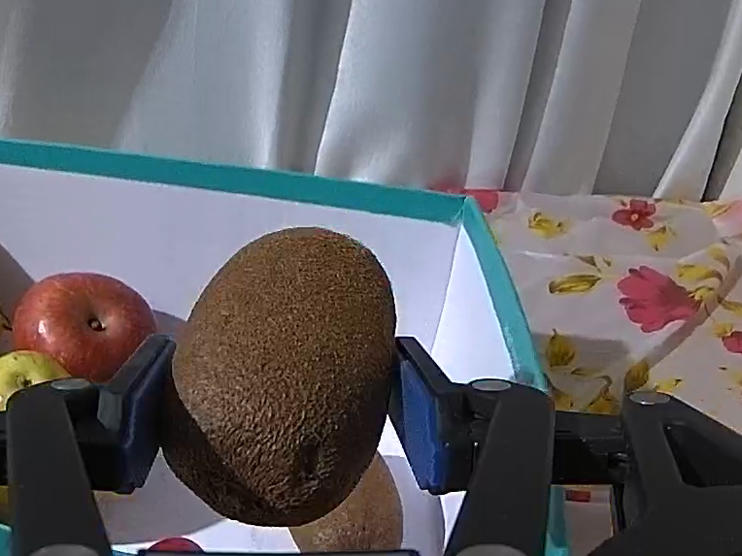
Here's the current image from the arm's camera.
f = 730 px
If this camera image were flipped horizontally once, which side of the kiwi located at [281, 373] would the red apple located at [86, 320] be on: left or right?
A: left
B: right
B
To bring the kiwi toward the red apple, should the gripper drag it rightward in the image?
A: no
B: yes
A
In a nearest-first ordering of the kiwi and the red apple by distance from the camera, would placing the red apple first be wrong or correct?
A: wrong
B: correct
A
